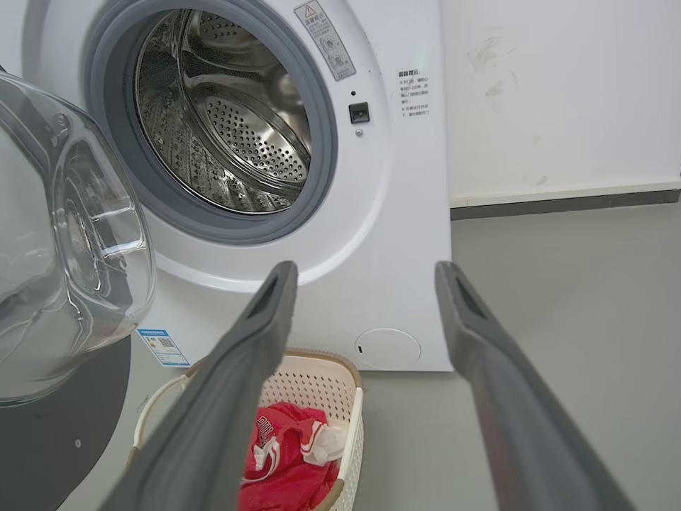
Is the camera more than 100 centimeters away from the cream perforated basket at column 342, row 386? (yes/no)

No

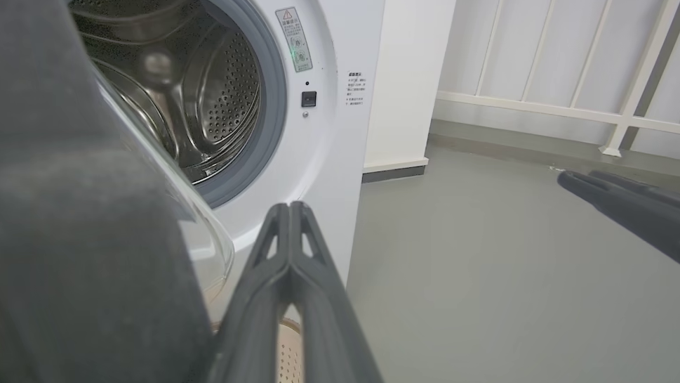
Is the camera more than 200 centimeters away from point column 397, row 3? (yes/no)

No

